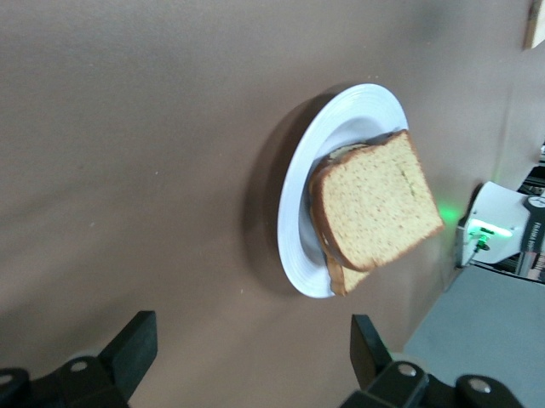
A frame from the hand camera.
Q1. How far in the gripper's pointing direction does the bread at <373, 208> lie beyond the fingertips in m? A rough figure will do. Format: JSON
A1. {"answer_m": 0.16}

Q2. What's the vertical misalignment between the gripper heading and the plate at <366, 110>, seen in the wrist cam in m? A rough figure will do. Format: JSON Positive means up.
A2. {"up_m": 0.14}

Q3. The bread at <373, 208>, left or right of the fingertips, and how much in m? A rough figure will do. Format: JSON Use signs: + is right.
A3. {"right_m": 0.10}

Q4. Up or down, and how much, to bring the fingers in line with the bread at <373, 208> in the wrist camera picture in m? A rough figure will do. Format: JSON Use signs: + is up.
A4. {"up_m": 0.05}

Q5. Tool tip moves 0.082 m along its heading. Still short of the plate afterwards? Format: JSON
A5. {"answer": true}

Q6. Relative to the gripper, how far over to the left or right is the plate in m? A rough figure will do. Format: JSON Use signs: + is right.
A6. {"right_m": 0.10}

